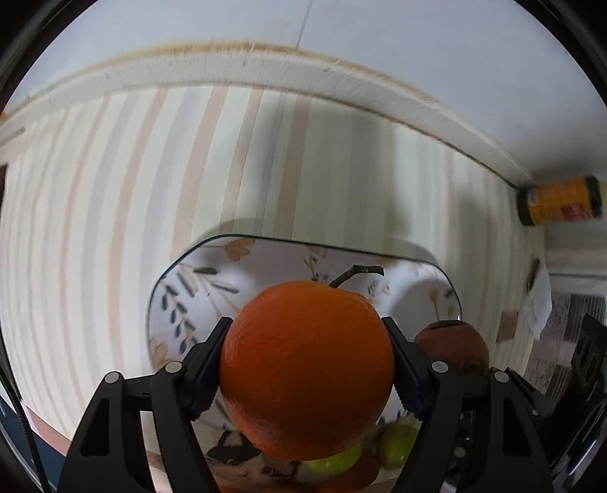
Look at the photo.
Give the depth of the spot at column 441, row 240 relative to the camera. 23.5 cm.
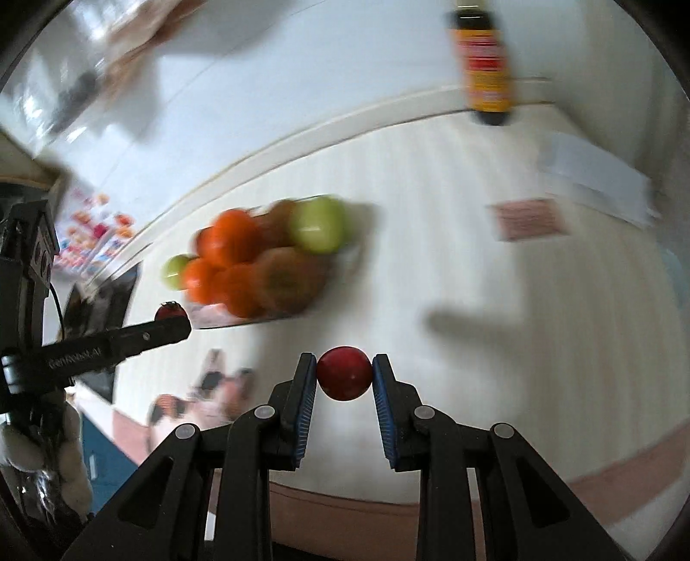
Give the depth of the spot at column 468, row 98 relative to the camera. 29.6 cm.
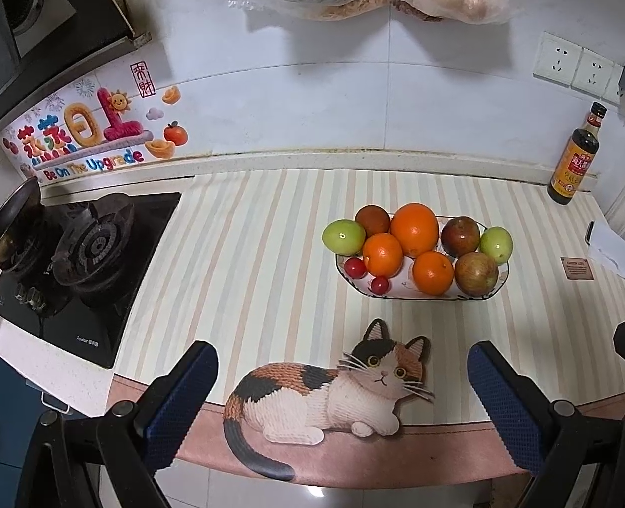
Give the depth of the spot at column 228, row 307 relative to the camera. 46.9 cm.
